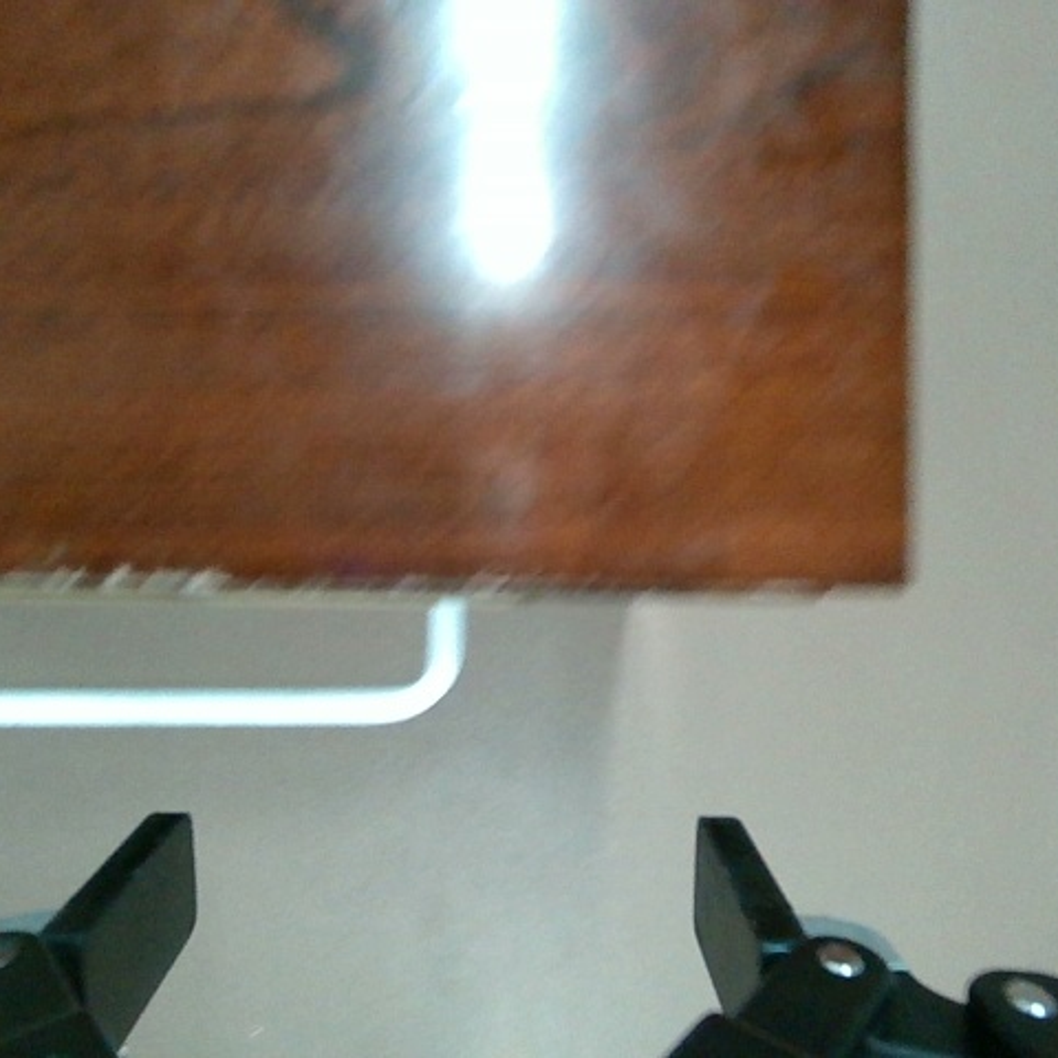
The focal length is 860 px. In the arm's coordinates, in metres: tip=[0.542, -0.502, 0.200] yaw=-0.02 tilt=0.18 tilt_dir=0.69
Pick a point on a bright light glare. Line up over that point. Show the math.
Bright light glare: pixel (503, 38)
Where the gripper would land: (444, 861)
Gap right in the image ≈ 0.013 m
Gap up in the image ≈ 0.160 m
Image right, in the arm's axes = (cos(yaw), sin(yaw)) = (cos(-0.02), sin(-0.02)) = (1.000, -0.020)
Image up, in the arm's axes = (-sin(yaw), cos(yaw)) = (0.020, 1.000)
Move = gap right × image right + gap up × image up = 0.013 × (1.000, -0.020) + 0.160 × (0.020, 1.000) = (0.016, 0.160) m
Goal = tip + move = (0.542, -0.502) + (0.016, 0.160) = (0.558, -0.342) m
Length of the move = √(0.016² + 0.160²) = 0.161 m
Lined up to begin with (within 0.02 m)? 0.161 ≥ 0.02, so no
